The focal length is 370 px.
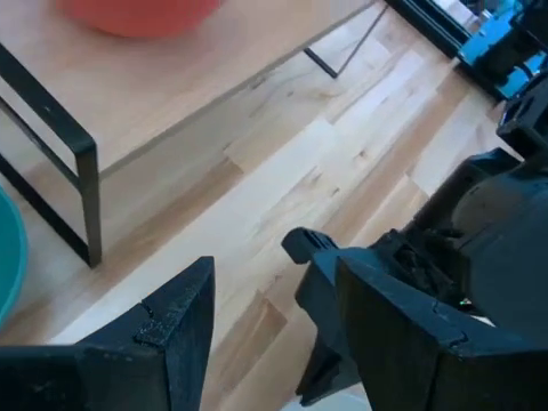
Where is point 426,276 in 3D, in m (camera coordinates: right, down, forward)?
(0.090, 0.043, 0.228)

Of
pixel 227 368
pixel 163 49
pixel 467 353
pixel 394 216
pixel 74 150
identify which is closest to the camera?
pixel 467 353

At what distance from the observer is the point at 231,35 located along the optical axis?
0.892 ft

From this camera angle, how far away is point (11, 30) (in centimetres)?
19.9

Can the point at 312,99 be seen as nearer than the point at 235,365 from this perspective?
No

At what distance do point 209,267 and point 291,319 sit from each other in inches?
10.91

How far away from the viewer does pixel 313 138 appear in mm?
472

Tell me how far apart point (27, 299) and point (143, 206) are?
4.90 inches

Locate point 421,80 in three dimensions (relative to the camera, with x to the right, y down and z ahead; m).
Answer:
(0.238, -0.203, 0.621)

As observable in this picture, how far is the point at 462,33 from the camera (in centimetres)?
69.4

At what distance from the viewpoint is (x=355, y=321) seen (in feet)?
0.305

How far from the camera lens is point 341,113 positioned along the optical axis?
51.3 centimetres

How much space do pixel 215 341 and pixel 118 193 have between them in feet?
0.541

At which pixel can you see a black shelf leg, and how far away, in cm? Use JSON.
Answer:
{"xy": [85, 194], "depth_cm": 19.0}

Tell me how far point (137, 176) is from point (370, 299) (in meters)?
0.319

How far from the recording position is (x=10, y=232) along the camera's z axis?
240mm

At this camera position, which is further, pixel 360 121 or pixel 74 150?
pixel 360 121

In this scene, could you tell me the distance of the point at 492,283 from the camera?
16.2cm
